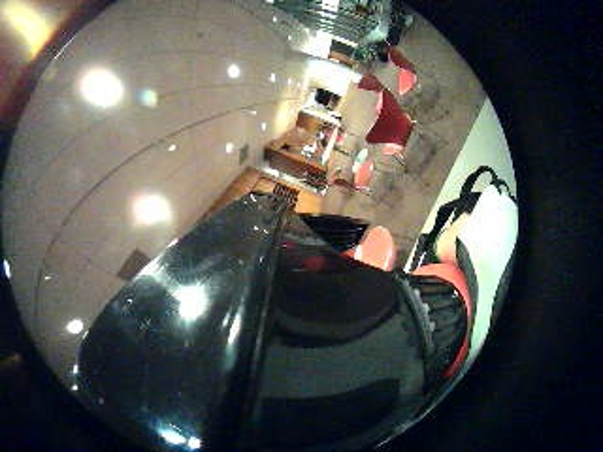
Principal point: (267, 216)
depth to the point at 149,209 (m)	1.8
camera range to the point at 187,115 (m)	1.7
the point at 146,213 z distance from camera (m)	1.8
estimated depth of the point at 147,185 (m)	1.6
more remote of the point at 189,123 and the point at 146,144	point at 189,123
